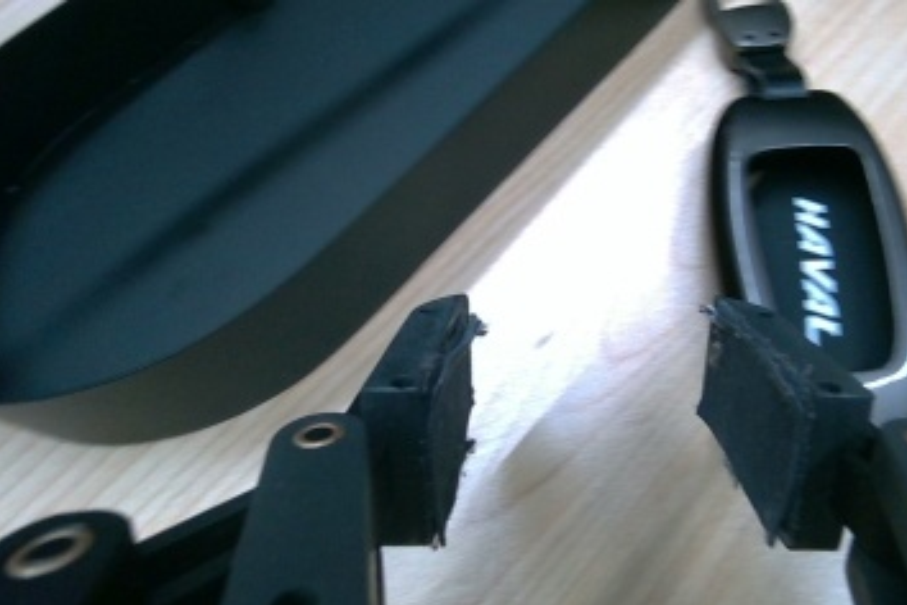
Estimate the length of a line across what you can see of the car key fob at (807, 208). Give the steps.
True size ≈ 3.9 cm
Edges: (718, 229), (896, 189)
Size in the image = sqrt((896 - 718)^2 + (229 - 189)^2) = 182 px
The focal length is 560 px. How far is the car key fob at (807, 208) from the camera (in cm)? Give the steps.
Depth = focal length * true size / size in the image = 560 * 3.9 / 182 = 12.0 cm
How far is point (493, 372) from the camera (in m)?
0.130
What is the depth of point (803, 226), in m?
0.124
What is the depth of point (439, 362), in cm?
7.7
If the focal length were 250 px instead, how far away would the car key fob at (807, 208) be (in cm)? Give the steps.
Depth = focal length * true size / size in the image = 250 * 3.9 / 182 = 5.4 cm
